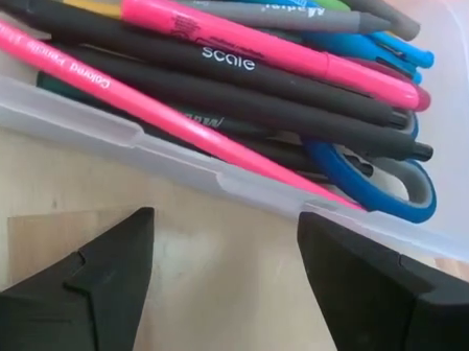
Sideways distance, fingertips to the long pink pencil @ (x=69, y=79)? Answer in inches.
Just about 1.7 in left.
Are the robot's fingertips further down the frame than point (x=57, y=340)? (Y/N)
N.
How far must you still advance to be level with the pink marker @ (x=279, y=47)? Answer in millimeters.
17 mm.
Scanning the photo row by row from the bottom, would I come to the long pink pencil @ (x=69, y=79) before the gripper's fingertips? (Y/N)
N.
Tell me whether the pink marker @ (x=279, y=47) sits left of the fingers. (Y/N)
N
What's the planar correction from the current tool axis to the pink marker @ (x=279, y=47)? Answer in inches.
Move the gripper 0.6 in right and 2.1 in up.
